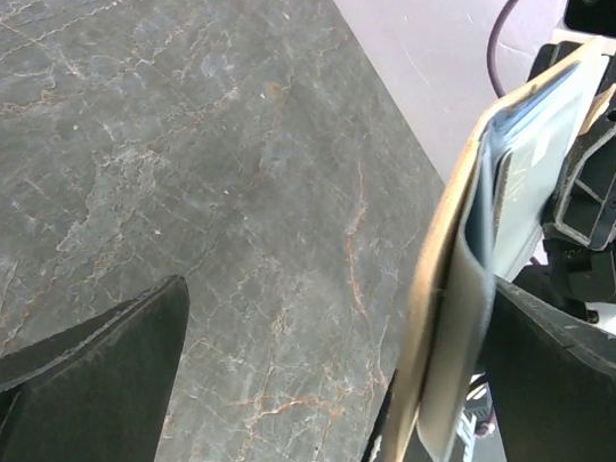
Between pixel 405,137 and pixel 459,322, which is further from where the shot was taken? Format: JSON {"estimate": "pixel 405,137"}
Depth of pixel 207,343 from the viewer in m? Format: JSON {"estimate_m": 0.304}
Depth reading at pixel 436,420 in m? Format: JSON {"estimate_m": 0.130}
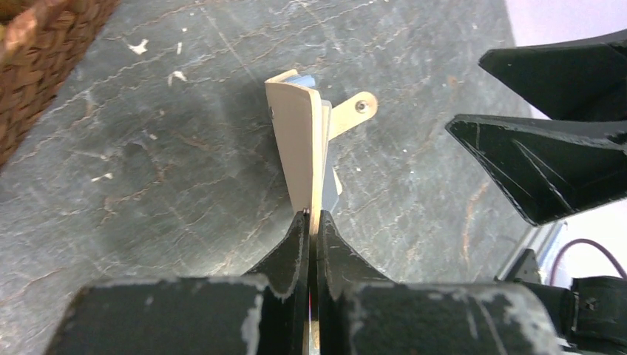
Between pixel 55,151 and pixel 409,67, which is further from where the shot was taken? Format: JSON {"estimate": "pixel 409,67"}
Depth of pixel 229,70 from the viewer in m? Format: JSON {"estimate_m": 0.215}
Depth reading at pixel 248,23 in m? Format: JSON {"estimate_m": 0.227}
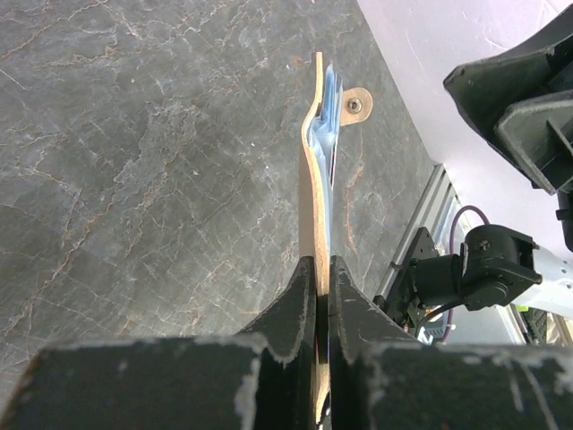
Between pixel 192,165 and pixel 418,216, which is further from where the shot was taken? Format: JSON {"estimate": "pixel 418,216"}
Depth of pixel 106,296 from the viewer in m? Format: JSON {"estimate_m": 0.236}
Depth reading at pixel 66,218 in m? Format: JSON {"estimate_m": 0.231}
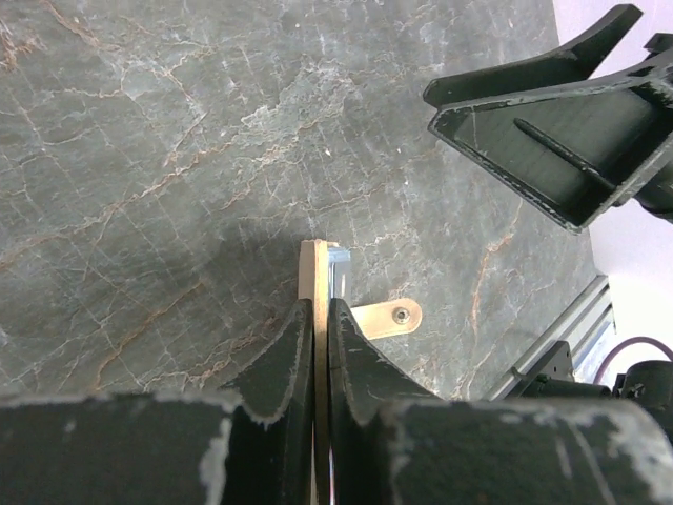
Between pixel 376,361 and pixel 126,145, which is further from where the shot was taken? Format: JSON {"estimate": "pixel 126,145"}
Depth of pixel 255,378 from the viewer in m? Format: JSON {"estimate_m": 0.085}
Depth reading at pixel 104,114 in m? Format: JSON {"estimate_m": 0.187}
